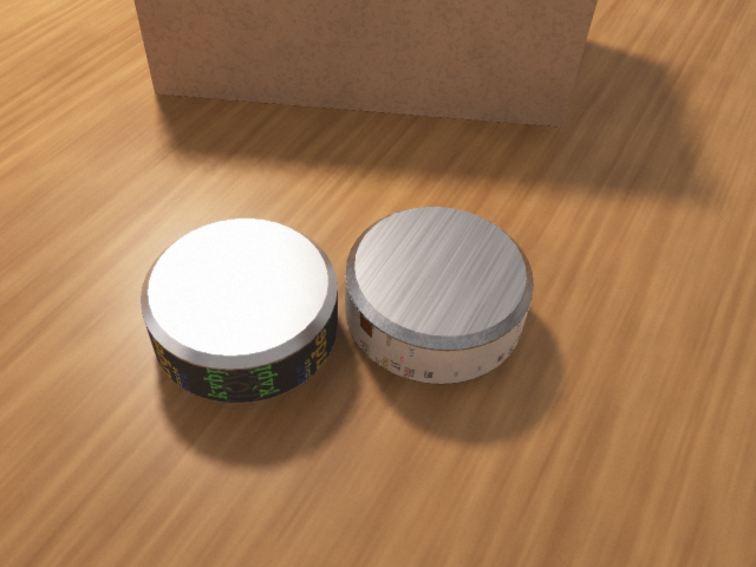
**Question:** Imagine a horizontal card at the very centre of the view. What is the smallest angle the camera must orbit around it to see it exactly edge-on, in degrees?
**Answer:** 50

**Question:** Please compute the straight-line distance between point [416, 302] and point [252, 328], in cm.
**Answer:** 7.0

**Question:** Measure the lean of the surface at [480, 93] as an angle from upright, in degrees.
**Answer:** 0

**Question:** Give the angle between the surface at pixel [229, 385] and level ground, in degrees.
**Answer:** 90

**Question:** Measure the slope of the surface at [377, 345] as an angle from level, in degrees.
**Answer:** 90

